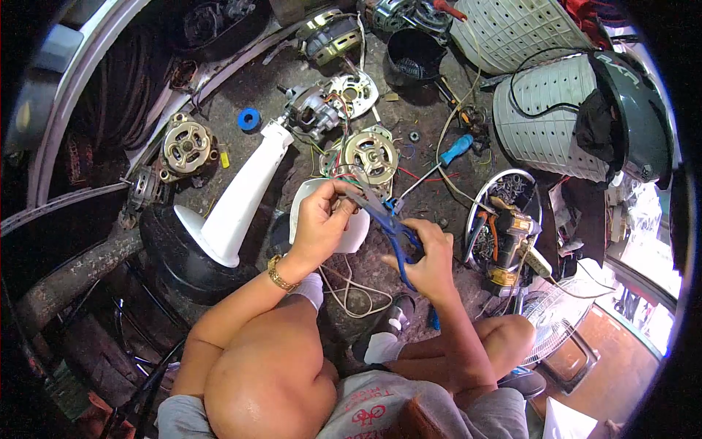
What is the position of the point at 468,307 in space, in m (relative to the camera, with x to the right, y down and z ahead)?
(0.432, 0.299, 0.648)

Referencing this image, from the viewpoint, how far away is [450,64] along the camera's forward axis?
1.461 ft

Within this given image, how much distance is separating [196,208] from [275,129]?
319 millimetres

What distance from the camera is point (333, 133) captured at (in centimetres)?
50.4

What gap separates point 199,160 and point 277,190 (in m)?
0.200

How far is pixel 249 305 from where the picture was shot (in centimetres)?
27.8

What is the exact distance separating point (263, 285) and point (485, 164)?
23.72 inches

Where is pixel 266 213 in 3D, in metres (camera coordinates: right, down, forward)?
(-0.190, -0.018, 0.541)

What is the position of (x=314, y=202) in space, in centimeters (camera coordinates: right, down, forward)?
(-3.4, -2.1, 27.6)

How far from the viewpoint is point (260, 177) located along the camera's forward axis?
0.389 meters

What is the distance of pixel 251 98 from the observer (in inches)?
18.16

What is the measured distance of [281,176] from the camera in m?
0.517

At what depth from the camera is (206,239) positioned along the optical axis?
36.2 centimetres

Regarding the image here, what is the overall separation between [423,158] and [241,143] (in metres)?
0.444

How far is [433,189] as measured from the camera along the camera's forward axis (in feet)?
1.747

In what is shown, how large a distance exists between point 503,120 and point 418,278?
444 mm

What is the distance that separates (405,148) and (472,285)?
0.479 metres

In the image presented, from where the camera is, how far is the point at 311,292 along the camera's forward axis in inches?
17.72
